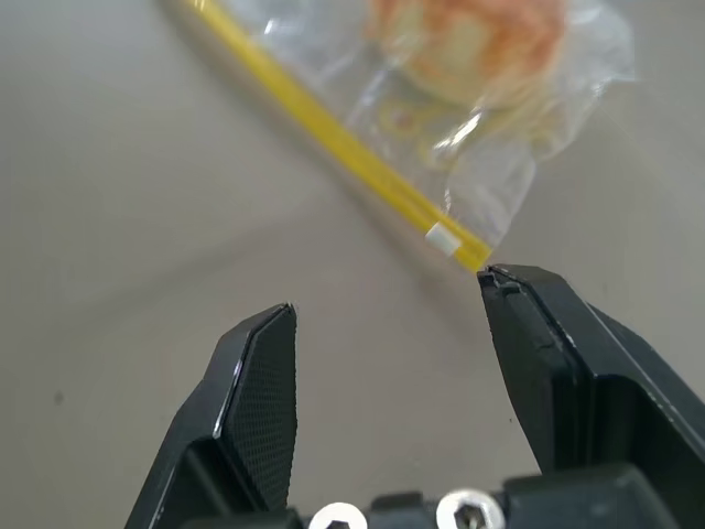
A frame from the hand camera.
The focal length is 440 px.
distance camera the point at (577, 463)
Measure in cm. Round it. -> approx. 6 centimetres
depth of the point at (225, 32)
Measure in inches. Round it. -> approx. 7 inches
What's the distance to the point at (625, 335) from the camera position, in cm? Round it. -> approx. 6 centimetres
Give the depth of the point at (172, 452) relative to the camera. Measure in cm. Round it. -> approx. 6 centimetres
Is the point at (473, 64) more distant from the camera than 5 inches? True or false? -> true
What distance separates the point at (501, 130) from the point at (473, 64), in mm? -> approx. 35 millimetres
